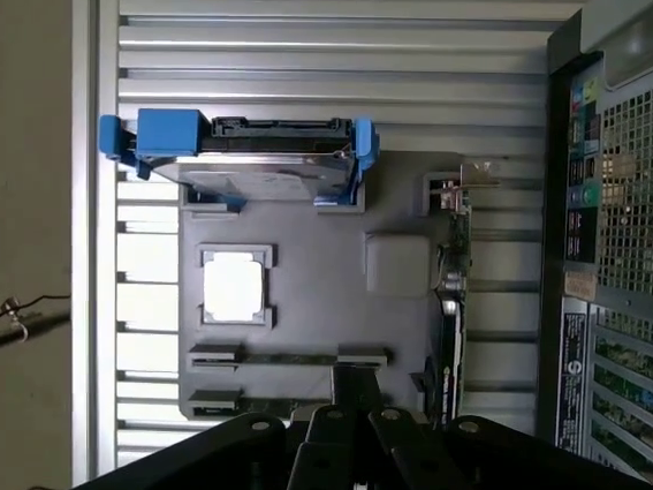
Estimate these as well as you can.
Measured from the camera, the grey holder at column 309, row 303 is 0.35 m away.
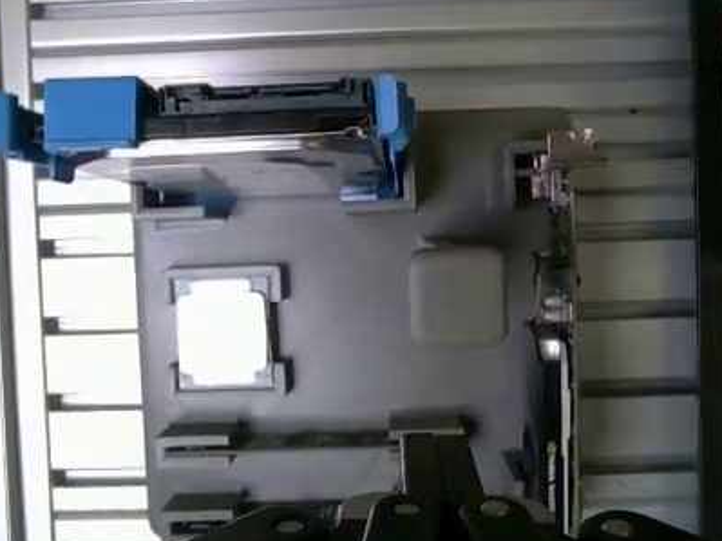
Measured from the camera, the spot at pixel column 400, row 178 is 0.31 m away.
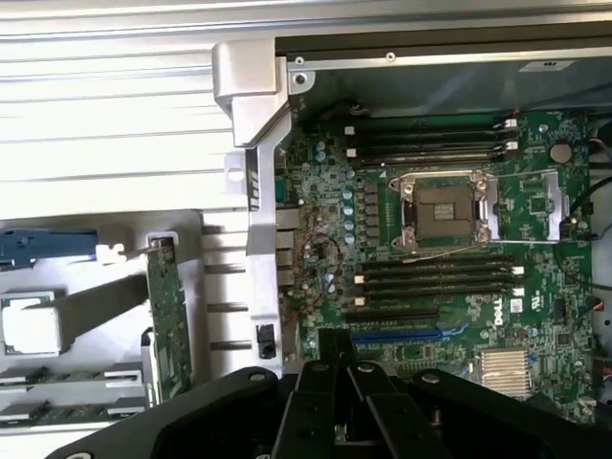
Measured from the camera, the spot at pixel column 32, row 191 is 0.38 m away.
